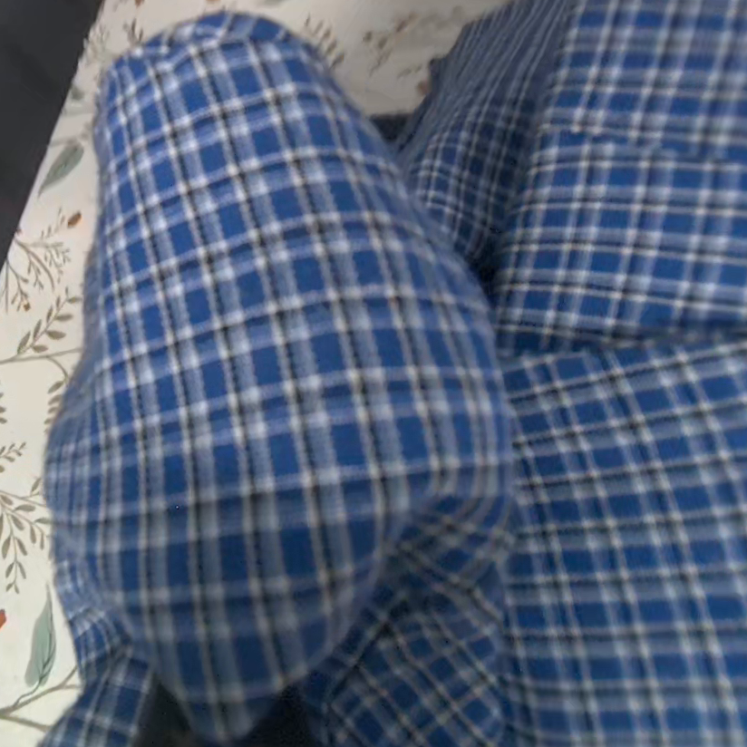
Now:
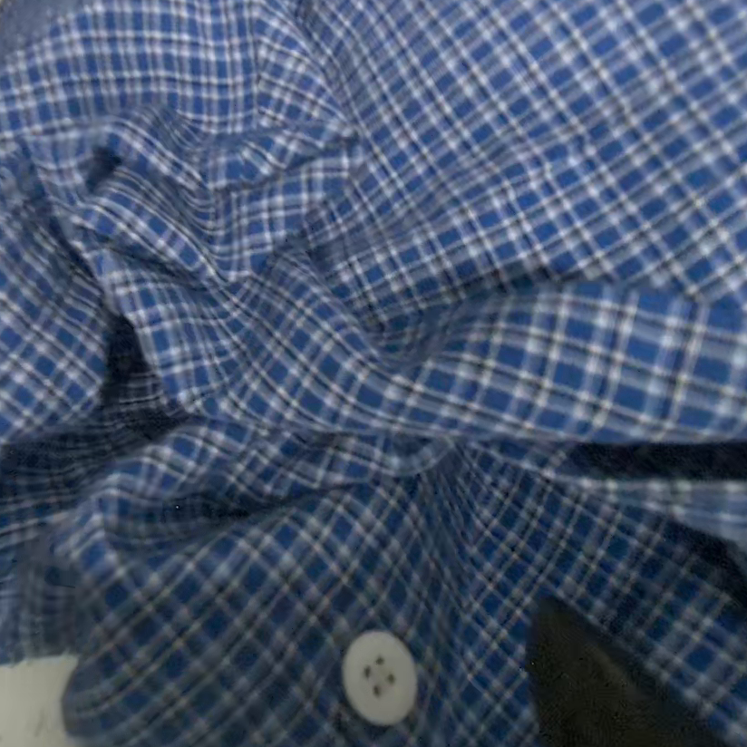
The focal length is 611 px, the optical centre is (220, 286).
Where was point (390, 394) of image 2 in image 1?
out of view
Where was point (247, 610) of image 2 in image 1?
out of view
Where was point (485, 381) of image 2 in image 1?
out of view
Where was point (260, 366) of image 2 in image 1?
out of view
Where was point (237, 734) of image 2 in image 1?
out of view
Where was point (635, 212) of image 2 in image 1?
out of view
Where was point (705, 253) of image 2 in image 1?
out of view
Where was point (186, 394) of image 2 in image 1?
out of view
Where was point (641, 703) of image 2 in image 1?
on the gripper
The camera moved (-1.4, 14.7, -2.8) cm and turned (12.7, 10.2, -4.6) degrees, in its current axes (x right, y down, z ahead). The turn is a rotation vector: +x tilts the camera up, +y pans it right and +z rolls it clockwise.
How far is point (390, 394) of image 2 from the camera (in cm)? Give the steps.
Same point in image 1: out of view, so can't triangulate
Depth by eye ≈ 10.5 cm
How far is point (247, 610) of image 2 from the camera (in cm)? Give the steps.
Same point in image 1: out of view, so can't triangulate
Depth by eye ≈ 10.3 cm
